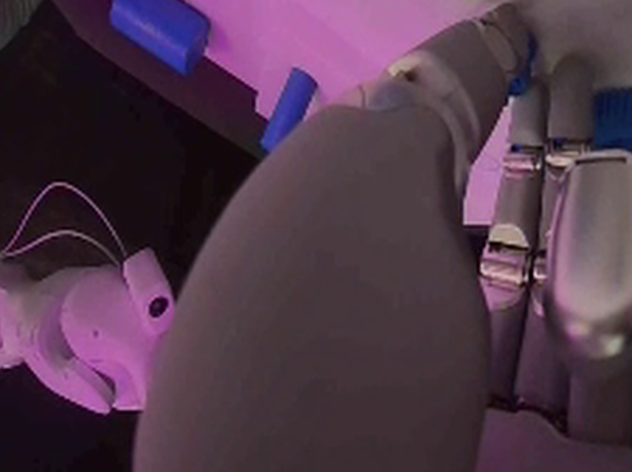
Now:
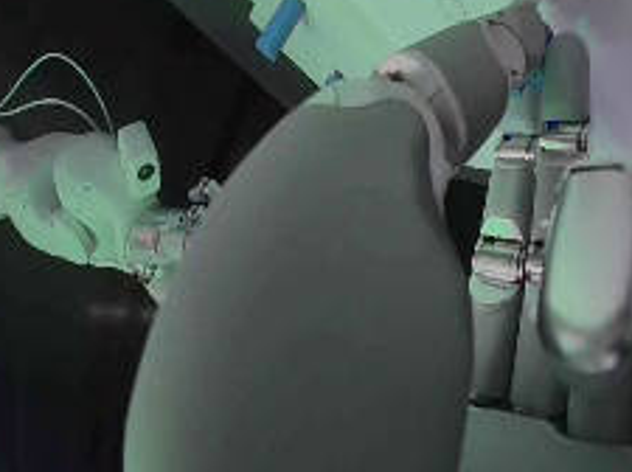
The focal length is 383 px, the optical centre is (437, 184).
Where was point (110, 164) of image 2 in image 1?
[120, 301]
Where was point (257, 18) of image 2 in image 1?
[262, 107]
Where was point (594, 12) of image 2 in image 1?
out of view
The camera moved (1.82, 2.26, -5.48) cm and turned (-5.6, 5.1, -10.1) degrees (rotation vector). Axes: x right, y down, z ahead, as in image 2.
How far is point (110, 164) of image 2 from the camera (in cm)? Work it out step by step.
In image 1: (120, 301)
Lens distortion: too large to triangulate
Depth ≈ 28.2 cm
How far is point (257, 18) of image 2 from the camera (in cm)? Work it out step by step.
In image 1: (262, 107)
Lens distortion: too large to triangulate
Depth ≈ 31.8 cm
